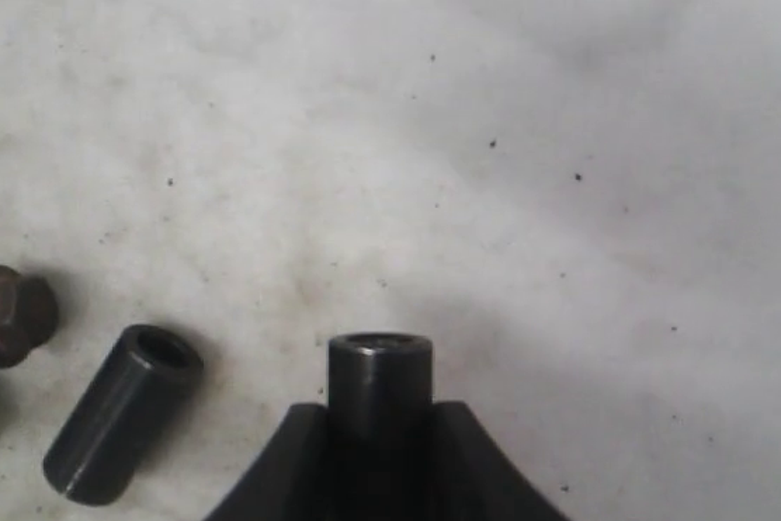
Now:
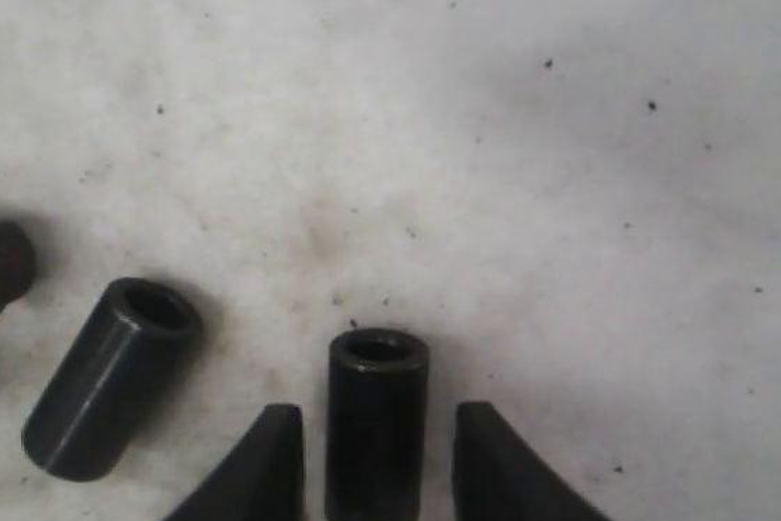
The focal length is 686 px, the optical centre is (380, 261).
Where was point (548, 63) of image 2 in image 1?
[492, 143]
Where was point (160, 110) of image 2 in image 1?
[170, 182]
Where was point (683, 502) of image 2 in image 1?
[623, 516]
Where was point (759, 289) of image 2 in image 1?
[674, 328]
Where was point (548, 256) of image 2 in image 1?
[498, 301]
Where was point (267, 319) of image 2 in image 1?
[259, 359]
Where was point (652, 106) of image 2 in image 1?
[578, 176]
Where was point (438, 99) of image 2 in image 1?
[403, 171]
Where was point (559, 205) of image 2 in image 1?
[506, 259]
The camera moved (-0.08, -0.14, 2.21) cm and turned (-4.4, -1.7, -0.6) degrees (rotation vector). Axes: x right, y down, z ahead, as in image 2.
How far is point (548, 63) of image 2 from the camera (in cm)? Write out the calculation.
Same point in image 1: (492, 143)
Lens distortion: small
With the camera's turn undone = (492, 143) rotated by (4.4, 1.7, 0.6) degrees = (517, 88)
Disparity in x = 517 - 548 = -31 px
Pixels from centre = 517 - 380 = 137 px
Depth = (focal length * move right - pixels from centre * move ahead) / disparity = (686 * (-0.08) - 137 * 2.21) / (-31) = (-54.88 - 302.77) / (-31) = -357.65 / (-31) = 11.5 cm
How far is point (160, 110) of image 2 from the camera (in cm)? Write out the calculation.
Same point in image 1: (170, 182)
Lens distortion: small
With the camera's turn undone = (170, 182) rotated by (4.4, 1.7, 0.6) degrees = (191, 127)
Disparity in x = 191 - 160 = 31 px
Pixels from centre = 191 - 380 = -189 px
Depth = (focal length * move right - pixels from centre * move ahead) / disparity = (686 * (-0.08) - (-189) * 2.21) / 31 = (-54.88 - (-417.69)) / 31 = 362.81 / 31 = 11.7 cm
